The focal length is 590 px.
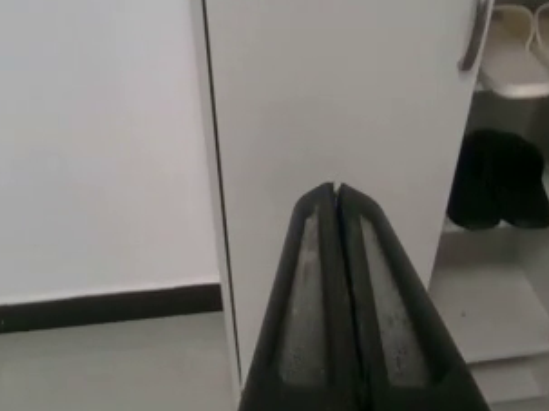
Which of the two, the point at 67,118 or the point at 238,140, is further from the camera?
the point at 67,118

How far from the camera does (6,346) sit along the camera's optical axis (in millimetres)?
1107

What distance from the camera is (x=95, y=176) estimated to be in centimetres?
94.5

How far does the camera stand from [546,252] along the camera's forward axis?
960 mm

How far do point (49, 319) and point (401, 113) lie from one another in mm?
824

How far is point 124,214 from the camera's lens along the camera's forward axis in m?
1.00

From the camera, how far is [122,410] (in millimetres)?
1020

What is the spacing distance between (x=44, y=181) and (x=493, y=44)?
0.69m

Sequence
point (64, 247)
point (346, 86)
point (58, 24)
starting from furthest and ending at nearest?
point (64, 247) > point (58, 24) > point (346, 86)

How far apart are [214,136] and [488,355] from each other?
62.7cm

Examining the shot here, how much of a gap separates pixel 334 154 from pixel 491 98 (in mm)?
457

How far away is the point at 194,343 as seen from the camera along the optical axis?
1114 mm

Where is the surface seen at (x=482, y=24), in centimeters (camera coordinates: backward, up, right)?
(-53.3, 16.3, 18.9)

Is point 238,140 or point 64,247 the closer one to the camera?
point 238,140

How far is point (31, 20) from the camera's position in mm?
783

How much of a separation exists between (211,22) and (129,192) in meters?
0.53

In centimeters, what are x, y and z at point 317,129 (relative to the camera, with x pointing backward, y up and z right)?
(-58.5, 7.5, 4.4)

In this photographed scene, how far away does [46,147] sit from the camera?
2.957ft

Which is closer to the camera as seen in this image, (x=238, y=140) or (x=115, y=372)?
(x=238, y=140)

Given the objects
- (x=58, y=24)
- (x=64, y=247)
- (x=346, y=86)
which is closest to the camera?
(x=346, y=86)

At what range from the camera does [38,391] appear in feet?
3.43

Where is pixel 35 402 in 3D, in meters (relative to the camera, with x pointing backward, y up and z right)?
(-1.030, -0.349, -0.421)

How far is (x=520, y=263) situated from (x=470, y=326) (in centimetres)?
17.5
